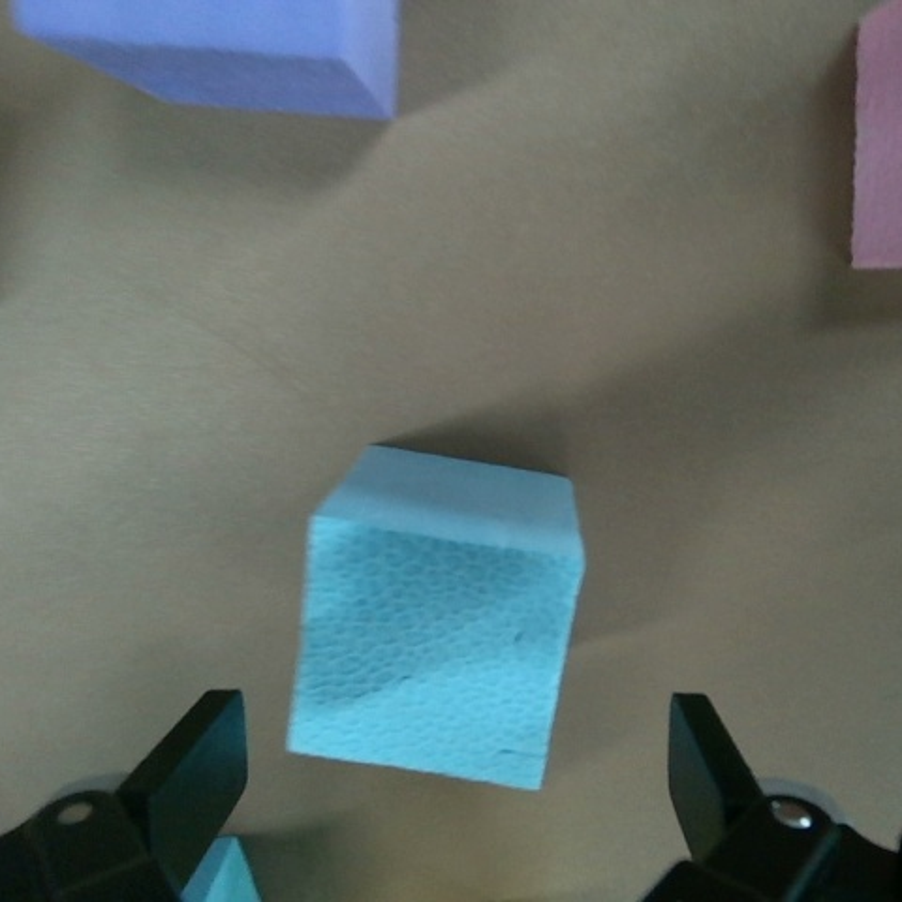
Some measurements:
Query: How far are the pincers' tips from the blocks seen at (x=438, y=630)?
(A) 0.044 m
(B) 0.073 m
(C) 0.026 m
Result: C
